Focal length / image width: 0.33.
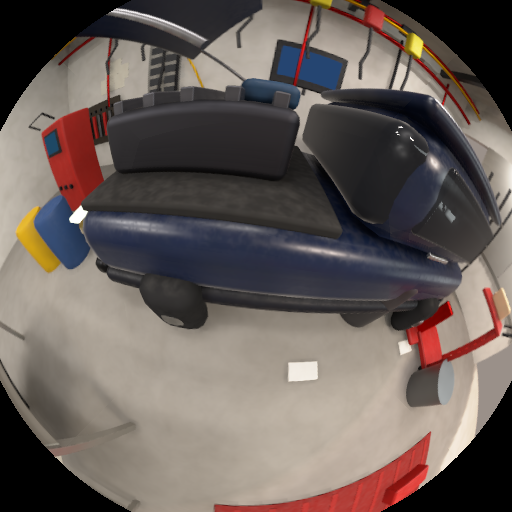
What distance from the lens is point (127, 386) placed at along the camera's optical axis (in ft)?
2.19

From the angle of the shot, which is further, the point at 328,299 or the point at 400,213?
the point at 328,299

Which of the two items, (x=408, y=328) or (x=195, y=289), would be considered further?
(x=408, y=328)

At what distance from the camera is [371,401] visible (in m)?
0.78

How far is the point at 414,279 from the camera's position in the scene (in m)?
0.66

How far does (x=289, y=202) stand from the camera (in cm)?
62.4

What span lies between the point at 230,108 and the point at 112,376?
1639mm

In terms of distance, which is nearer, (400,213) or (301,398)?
(400,213)

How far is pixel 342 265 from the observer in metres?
0.61

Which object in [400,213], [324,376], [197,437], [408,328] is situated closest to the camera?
[400,213]

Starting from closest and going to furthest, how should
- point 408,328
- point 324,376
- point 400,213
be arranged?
point 400,213
point 324,376
point 408,328

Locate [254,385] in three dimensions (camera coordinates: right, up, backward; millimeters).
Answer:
(-9, -817, -868)

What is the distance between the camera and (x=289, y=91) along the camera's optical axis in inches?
18.42

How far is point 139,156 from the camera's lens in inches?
21.85

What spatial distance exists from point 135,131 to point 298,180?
2.628ft

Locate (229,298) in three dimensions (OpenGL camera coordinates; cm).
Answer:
(-12.9, -20.7, -81.1)

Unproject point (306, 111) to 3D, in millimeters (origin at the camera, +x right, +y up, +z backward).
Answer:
(827, 2366, -2018)

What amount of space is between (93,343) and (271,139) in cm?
170.8

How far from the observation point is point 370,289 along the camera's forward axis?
27.86 inches

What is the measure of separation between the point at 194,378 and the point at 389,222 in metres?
1.30

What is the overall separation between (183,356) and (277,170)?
3.863ft

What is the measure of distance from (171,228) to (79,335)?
1.36 metres

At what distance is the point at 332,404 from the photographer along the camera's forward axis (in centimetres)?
79.4
